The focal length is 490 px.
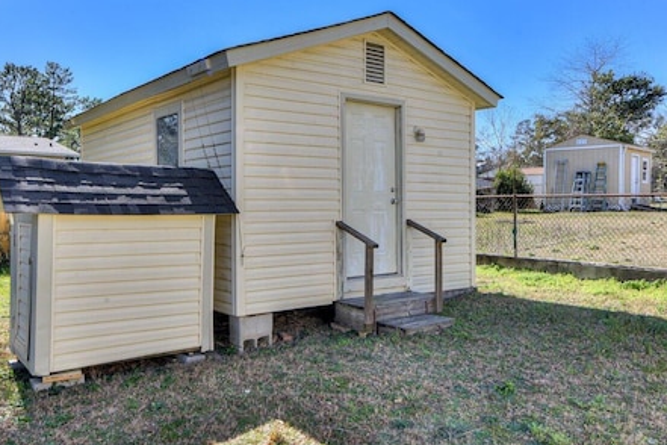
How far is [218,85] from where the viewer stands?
4891mm

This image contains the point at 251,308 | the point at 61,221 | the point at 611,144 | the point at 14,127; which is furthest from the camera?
the point at 14,127

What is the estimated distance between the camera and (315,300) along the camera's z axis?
17.3 ft

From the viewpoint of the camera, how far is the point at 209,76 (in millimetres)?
4753

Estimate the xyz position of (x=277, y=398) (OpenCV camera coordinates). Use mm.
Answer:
(-411, 1264, 3536)

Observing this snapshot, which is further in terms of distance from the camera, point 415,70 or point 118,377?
point 415,70

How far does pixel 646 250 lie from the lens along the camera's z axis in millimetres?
10091

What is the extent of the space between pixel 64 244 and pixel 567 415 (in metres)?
3.68

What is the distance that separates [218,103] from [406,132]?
2.34 m

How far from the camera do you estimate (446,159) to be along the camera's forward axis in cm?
657

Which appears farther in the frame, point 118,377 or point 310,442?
point 118,377

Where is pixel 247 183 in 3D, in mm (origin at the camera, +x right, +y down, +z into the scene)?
(-848, -378, 4721)

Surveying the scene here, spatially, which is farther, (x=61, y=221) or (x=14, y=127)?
(x=14, y=127)

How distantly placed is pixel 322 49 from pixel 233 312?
9.58 ft

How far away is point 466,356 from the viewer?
458cm

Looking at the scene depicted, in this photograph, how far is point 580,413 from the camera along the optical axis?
134 inches

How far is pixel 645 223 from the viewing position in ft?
46.9

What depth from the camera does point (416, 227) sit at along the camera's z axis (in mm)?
5975

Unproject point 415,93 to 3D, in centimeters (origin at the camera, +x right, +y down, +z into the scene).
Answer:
(99, -160, 619)

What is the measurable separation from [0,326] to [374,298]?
14.0 feet

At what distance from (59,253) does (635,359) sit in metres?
4.82

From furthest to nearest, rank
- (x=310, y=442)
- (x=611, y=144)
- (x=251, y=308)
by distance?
(x=611, y=144) → (x=251, y=308) → (x=310, y=442)

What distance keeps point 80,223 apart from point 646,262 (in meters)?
8.63
